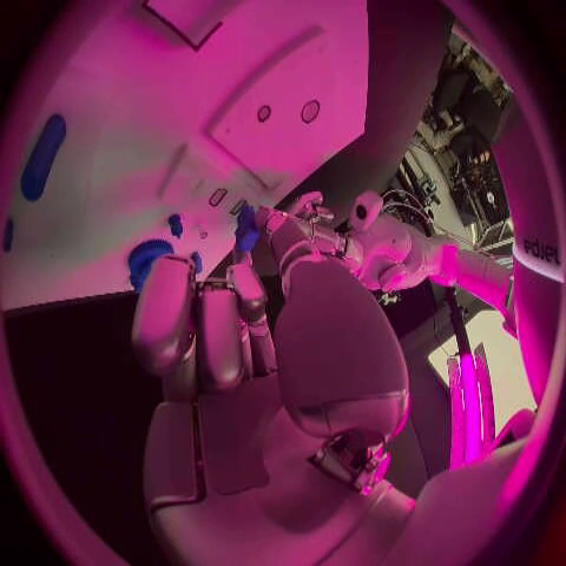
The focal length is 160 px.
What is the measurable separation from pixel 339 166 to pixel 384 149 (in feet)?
0.466

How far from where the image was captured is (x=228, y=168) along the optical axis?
0.137 meters

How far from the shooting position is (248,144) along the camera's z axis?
0.404 feet

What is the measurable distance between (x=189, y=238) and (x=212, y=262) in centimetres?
9.8

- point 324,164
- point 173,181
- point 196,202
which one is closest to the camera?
point 173,181

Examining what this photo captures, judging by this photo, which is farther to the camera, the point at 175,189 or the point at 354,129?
the point at 354,129

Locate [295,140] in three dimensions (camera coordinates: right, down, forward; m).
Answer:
(0.018, -0.124, 0.147)

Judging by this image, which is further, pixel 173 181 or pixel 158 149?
pixel 173 181

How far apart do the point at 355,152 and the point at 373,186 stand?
0.816 ft

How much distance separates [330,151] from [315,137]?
0.172 ft

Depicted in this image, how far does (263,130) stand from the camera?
0.118m

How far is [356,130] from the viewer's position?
0.173 m

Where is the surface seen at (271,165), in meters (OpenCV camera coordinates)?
(-0.008, -0.108, 0.164)

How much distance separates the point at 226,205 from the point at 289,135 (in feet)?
0.319

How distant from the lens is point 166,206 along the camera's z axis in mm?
132

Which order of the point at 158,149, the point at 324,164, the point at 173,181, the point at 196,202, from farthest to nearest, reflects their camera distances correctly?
the point at 324,164, the point at 196,202, the point at 173,181, the point at 158,149

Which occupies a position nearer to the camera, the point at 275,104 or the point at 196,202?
the point at 275,104

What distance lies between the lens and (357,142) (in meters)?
0.203

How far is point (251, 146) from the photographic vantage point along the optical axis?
12.8 centimetres

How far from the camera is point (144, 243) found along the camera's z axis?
144mm

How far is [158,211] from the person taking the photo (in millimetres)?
129

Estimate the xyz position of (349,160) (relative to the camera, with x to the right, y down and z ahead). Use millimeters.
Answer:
(130, -179, 242)

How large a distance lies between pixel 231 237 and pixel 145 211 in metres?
0.151
